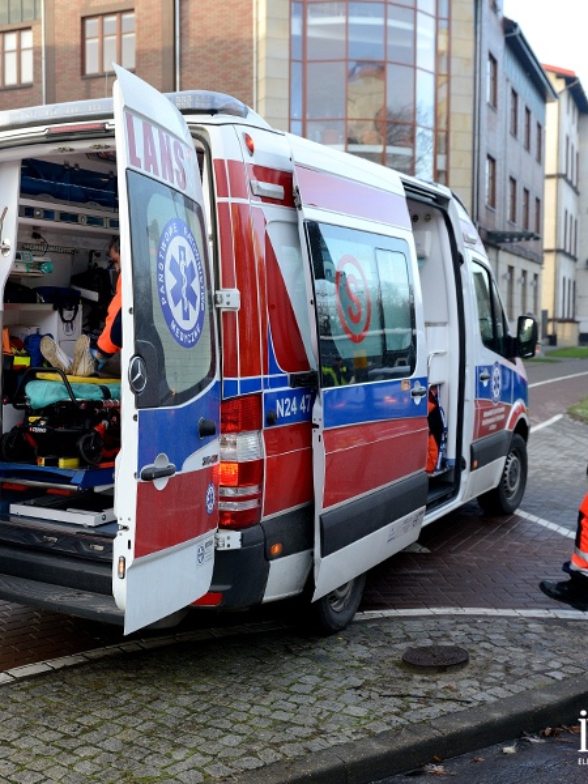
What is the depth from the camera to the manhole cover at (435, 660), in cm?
475.0
